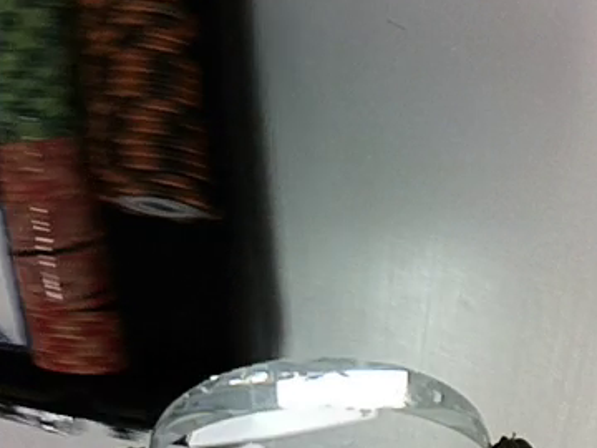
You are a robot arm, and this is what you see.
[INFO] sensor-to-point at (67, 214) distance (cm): 18.3
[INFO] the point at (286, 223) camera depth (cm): 21.2
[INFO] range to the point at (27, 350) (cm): 22.6
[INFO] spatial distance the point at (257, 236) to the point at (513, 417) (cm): 12.5
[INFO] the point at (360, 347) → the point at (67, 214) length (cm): 11.9
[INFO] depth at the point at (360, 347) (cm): 21.8
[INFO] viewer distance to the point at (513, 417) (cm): 21.0
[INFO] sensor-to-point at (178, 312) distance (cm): 20.3
